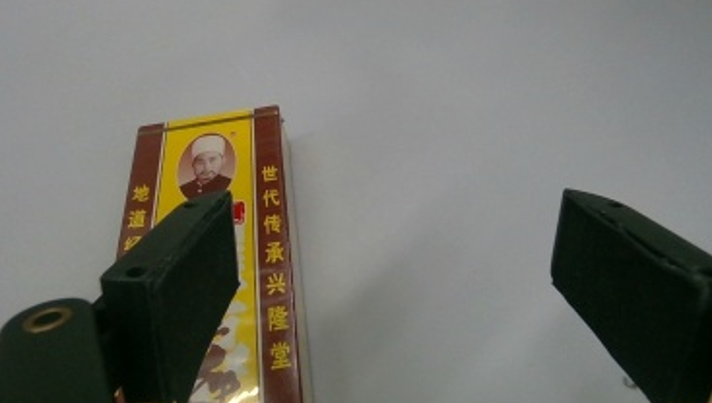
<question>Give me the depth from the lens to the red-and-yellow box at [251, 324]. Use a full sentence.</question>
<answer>The red-and-yellow box at [251, 324] lies at roughly 12.5 centimeters from the camera.</answer>
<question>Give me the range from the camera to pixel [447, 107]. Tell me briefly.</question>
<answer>From the lens, pixel [447, 107] is about 19.9 centimeters away.</answer>
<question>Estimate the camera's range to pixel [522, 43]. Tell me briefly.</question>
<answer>The z-distance from the camera to pixel [522, 43] is 22.1 centimeters.</answer>
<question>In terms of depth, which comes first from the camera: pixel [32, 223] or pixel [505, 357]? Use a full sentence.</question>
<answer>Between pixel [32, 223] and pixel [505, 357], the lens is nearest to pixel [505, 357].</answer>
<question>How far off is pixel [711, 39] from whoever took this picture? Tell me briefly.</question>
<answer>Pixel [711, 39] is at a depth of 21.6 centimeters.</answer>
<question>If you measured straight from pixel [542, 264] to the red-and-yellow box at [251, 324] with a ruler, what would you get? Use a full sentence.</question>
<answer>As the crow flies, pixel [542, 264] to the red-and-yellow box at [251, 324] is 10.5 centimeters.</answer>
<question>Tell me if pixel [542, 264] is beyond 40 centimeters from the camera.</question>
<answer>no</answer>
